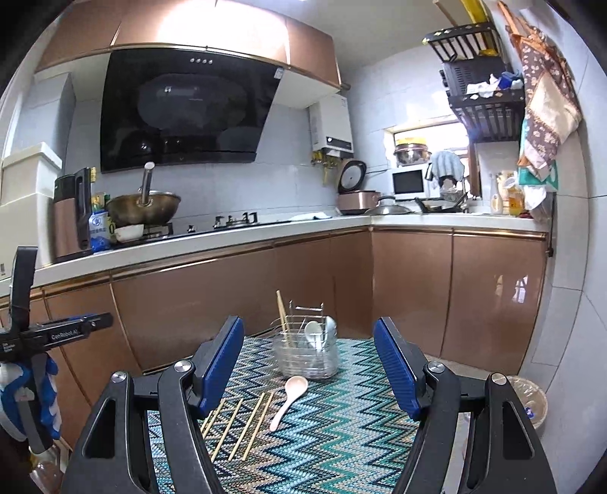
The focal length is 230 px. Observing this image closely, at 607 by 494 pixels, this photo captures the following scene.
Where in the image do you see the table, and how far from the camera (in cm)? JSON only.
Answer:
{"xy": [342, 448], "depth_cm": 29.3}

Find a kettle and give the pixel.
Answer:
[72,217]

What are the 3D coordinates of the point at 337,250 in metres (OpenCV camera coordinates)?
(0.132, -0.037, 1.063)

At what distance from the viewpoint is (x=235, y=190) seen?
128.6 cm

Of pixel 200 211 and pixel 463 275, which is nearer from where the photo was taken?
pixel 463 275

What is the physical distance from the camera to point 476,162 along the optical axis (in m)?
1.096

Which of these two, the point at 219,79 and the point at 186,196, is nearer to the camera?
the point at 219,79

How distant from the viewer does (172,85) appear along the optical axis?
0.660 meters

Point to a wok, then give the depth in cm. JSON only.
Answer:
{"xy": [144, 208], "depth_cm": 65.0}

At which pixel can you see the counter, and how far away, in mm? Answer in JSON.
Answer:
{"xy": [266, 232], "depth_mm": 801}

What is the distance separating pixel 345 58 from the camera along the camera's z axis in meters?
1.420

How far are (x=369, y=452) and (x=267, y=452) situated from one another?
17.1 cm

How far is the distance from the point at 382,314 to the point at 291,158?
1.173 metres

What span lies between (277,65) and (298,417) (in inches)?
55.44

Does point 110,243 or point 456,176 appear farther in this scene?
point 456,176

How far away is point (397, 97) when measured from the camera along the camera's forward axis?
4.610 feet

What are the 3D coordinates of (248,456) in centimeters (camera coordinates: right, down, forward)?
(-10.2, 33.3, 28.1)

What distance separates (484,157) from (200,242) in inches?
63.21

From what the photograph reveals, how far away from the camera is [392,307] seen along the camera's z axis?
1201 mm

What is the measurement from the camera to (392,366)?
0.090m

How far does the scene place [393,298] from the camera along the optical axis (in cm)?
118.0
